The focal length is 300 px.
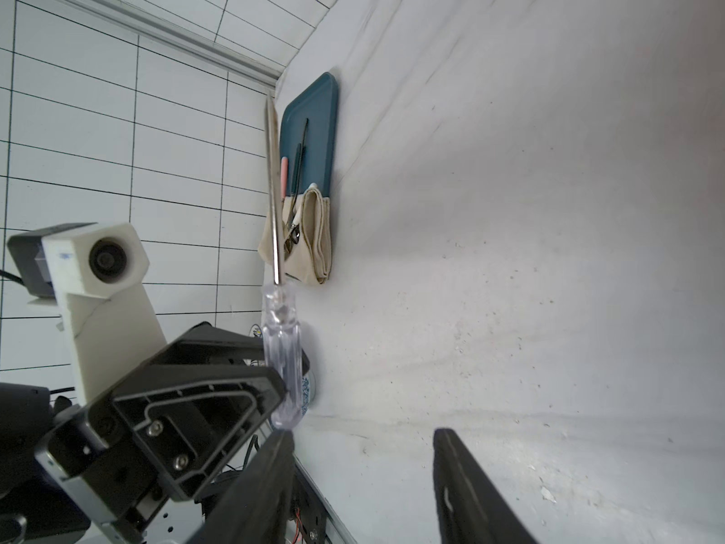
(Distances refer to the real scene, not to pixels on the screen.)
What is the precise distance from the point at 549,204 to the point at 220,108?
2.474 ft

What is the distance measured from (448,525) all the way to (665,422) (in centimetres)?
15.4

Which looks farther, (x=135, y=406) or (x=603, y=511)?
(x=603, y=511)

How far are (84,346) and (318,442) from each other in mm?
381

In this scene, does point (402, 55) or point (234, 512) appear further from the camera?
point (402, 55)

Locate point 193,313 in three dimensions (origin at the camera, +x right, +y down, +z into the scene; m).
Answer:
(-0.387, 0.089, 0.695)

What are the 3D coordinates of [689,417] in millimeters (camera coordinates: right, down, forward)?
(162, 67, 150)

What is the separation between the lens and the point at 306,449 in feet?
1.635

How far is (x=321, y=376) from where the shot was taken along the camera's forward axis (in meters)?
0.470

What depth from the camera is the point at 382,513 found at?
33.8cm

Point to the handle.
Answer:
[282, 348]

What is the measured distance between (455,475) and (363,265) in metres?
0.328

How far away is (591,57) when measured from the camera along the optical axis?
0.636 ft

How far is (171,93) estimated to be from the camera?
26.00 inches

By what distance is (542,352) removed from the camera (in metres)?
0.208

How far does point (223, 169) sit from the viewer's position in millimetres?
724

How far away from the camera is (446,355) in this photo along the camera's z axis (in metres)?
0.276

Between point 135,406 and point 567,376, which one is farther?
point 567,376
